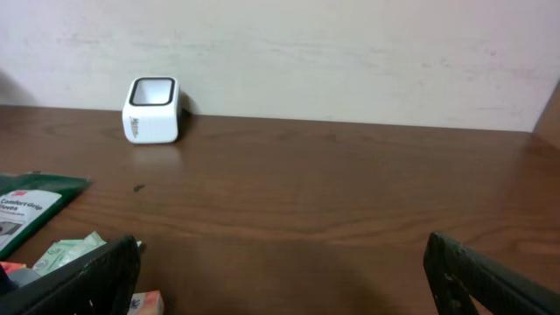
The packet at [36, 193], left of the hand or right of it?
Answer: Left
Along the tool's pointing axis, how far past the tip is the packet at [36, 193], in inches?
Answer: Approximately 8.8 in
